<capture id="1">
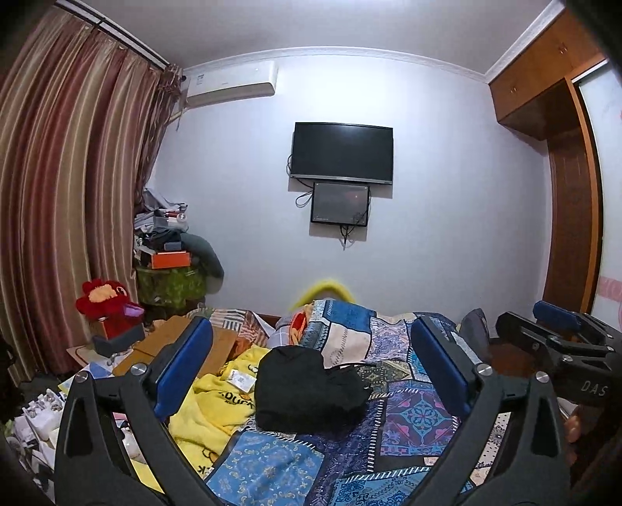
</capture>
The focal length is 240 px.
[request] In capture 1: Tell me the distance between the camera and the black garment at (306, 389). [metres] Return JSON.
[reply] {"value_m": 0.45}
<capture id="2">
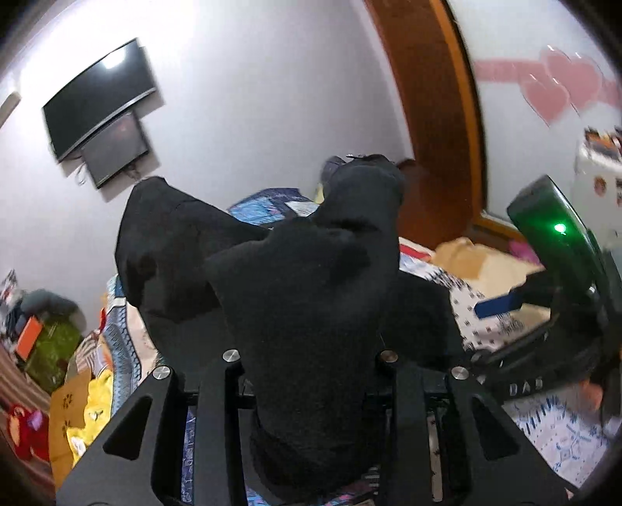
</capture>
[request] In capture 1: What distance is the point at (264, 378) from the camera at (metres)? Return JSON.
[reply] {"value_m": 0.50}
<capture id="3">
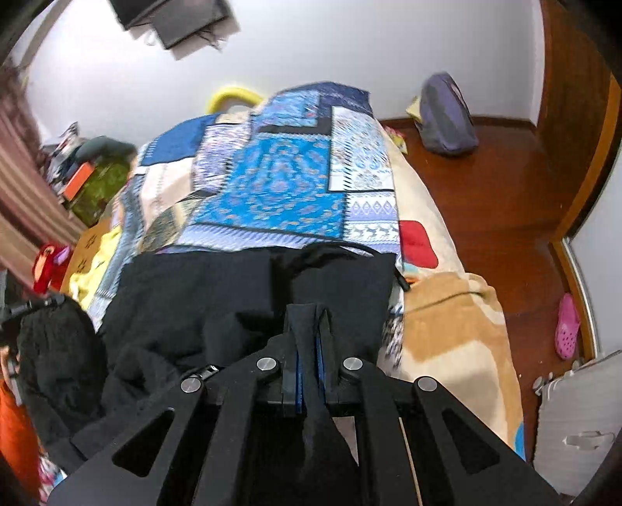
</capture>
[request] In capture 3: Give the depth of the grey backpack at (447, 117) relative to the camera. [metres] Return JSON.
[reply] {"value_m": 0.89}
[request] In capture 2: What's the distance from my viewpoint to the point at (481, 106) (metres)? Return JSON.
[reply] {"value_m": 0.68}
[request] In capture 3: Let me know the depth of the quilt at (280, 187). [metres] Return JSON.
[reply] {"value_m": 0.44}
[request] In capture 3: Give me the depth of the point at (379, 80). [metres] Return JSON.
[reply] {"value_m": 1.01}
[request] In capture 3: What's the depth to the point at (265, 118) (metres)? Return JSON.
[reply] {"value_m": 0.48}
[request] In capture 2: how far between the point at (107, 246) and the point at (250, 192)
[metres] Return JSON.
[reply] {"value_m": 0.96}
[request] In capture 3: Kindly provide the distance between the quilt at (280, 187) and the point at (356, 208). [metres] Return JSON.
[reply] {"value_m": 0.15}
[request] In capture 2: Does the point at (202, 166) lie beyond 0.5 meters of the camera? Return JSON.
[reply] {"value": true}
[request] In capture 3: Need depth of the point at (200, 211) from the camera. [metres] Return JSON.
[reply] {"value_m": 0.39}
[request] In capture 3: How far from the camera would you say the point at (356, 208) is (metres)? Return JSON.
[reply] {"value_m": 0.37}
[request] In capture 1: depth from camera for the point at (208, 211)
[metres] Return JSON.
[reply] {"value_m": 1.73}
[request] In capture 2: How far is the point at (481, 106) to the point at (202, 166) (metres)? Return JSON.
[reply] {"value_m": 1.44}
